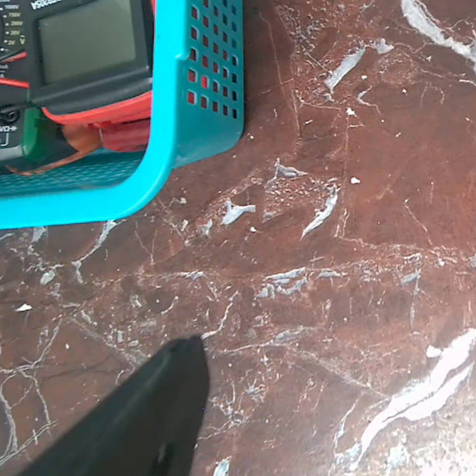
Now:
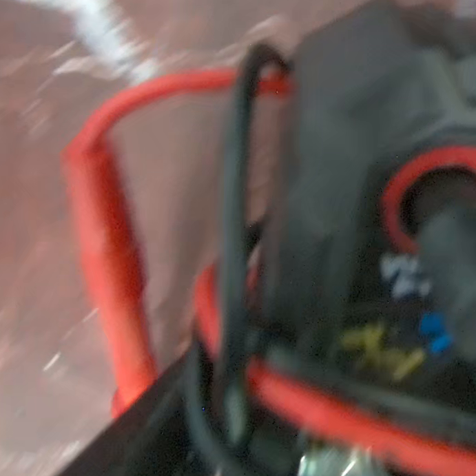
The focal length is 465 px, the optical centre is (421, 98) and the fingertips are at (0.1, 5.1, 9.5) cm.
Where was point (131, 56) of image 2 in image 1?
out of view
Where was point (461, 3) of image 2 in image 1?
out of view
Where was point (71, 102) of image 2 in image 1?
[459, 93]
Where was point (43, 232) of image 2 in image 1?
[426, 141]
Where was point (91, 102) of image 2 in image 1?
[467, 95]
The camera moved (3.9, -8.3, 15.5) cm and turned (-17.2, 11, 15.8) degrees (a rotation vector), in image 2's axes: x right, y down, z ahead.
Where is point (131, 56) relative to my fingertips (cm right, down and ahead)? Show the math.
Same point in image 1: out of view, so can't triangulate
Depth by eye ≈ 10.5 cm
Right of the camera = (x - centre x) * depth / focal length = (131 - 421) * 10.5 / 465 = -6.5 cm
Down from the camera = (y - centre y) * depth / focal length = (56 - 98) * 10.5 / 465 = -0.9 cm
Offset = (right, down, depth) - fingertips = (-6.5, -0.9, 10.5) - (0.1, 5.1, 9.5) = (-6.6, -6.0, 1.0) cm
Is that point where the fingertips would close? no
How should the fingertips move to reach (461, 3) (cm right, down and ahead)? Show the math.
Same point in image 1: out of view, so can't triangulate
Depth by eye ≈ 9.9 cm
Right of the camera = (x - centre x) * depth / focal length = (461 - 421) * 9.9 / 465 = 0.9 cm
Down from the camera = (y - centre y) * depth / focal length = (3 - 98) * 9.9 / 465 = -2.0 cm
Offset = (right, down, depth) - fingertips = (0.9, -2.0, 9.9) - (0.1, 5.1, 9.5) = (0.8, -7.1, 0.4) cm
Is that point where the fingertips would close? no
